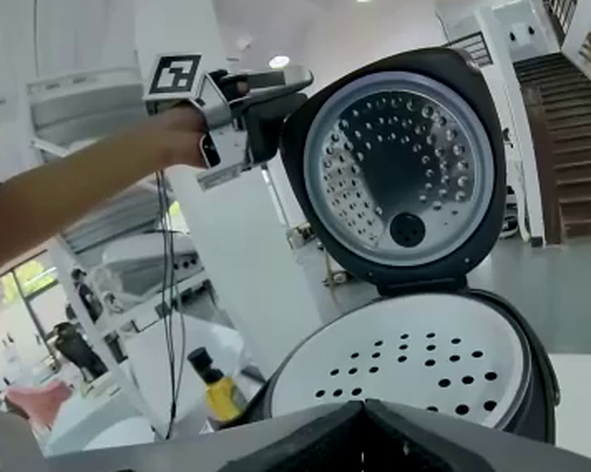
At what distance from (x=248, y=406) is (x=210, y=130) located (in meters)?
0.286

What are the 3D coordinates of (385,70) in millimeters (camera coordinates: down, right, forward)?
(-178, 84, 236)

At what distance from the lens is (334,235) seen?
0.356 metres

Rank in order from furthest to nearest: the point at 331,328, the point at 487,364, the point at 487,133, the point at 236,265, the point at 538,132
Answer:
1. the point at 538,132
2. the point at 236,265
3. the point at 331,328
4. the point at 487,133
5. the point at 487,364

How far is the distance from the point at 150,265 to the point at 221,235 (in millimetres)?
332

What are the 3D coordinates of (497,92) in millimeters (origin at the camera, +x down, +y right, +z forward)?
(-2226, 2669, 2677)

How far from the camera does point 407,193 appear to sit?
28.6 cm

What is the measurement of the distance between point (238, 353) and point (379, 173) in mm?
1079

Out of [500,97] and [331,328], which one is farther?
[500,97]

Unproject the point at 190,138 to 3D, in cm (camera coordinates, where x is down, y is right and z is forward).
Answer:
(-10.9, -12.0, 28.5)

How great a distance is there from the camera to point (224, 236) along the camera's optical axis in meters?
0.830

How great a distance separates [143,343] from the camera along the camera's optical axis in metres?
1.910

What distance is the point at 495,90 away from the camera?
8.860 ft

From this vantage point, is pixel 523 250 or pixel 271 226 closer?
pixel 271 226

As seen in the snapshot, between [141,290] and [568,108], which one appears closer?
[141,290]

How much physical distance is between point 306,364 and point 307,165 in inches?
9.83

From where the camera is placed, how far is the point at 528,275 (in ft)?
3.965

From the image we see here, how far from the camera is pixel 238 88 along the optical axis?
282mm

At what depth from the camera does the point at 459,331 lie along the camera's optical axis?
0.737 ft

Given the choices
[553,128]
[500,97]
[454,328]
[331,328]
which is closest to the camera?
[454,328]

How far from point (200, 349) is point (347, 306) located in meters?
1.730

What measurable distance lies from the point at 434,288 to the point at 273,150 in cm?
28.9

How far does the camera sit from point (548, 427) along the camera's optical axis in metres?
0.067
